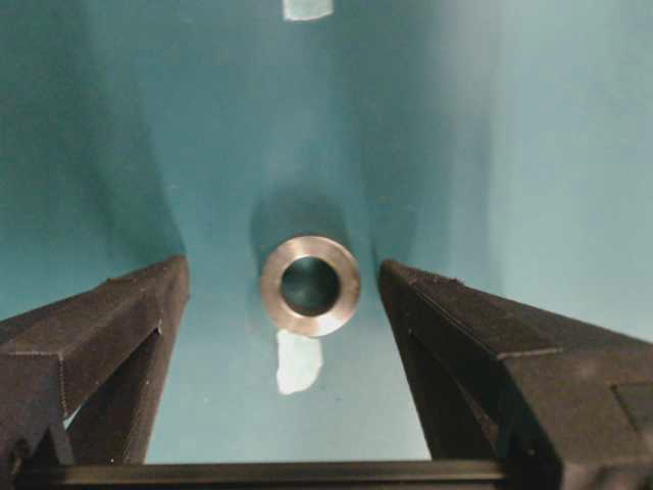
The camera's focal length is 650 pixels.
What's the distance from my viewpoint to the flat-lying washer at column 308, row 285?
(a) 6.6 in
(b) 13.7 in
a

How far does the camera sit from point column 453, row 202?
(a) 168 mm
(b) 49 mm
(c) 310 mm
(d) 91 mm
a

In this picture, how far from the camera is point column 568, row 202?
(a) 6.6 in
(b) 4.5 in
a

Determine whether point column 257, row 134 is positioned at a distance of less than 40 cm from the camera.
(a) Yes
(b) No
a

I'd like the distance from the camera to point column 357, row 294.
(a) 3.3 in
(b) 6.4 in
b

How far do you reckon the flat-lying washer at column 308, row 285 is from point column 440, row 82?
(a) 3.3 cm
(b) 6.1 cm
b

